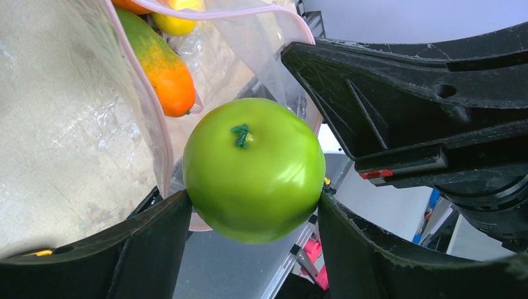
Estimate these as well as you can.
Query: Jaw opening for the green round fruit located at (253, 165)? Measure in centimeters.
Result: 6.8 cm
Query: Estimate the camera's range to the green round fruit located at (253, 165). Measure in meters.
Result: Maybe 0.113 m.
